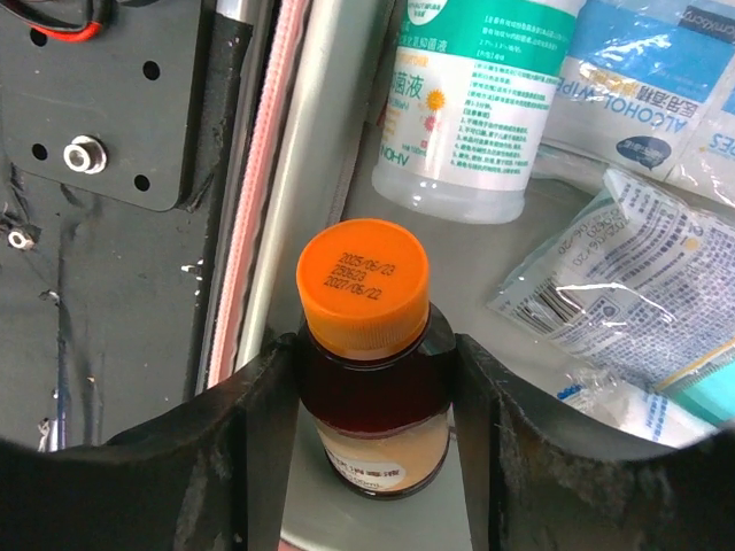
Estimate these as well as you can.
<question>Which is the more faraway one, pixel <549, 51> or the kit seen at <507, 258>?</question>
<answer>The kit seen at <507, 258>.</answer>
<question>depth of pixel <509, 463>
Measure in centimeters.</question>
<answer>7.6 cm.</answer>
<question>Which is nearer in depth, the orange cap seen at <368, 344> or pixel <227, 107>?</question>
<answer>The orange cap seen at <368, 344>.</answer>
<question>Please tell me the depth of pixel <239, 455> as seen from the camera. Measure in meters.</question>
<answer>0.080 m.</answer>
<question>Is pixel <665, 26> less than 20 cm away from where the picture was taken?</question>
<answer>Yep.</answer>
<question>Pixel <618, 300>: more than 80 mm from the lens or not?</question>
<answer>Yep.</answer>
